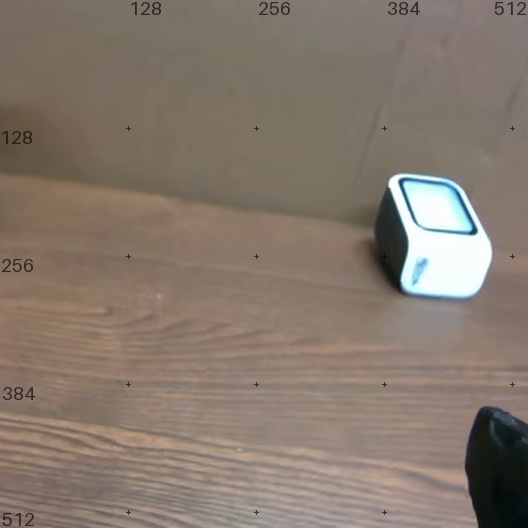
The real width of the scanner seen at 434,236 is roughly 120 mm.
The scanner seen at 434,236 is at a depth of 466 mm.
